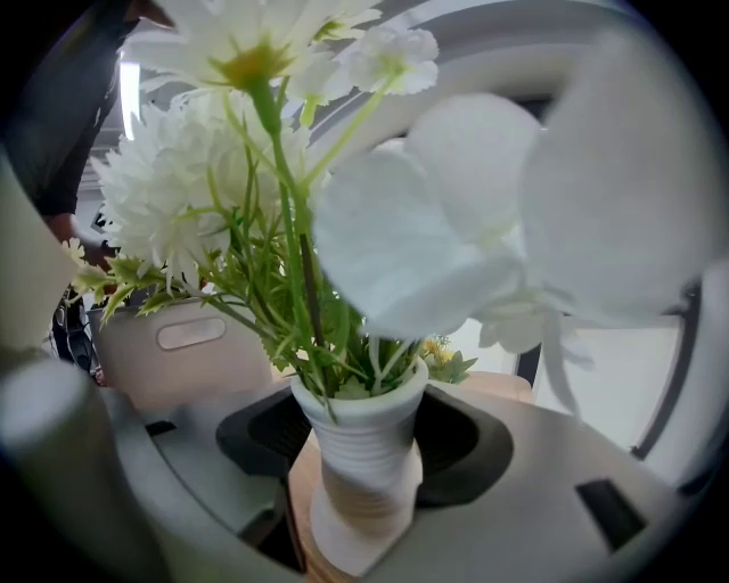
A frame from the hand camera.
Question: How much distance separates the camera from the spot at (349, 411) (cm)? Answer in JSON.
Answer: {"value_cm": 5.2}

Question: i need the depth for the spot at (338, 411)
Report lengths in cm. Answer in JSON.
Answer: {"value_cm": 5.2}

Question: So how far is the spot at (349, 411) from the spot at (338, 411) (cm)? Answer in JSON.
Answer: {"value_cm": 0.4}

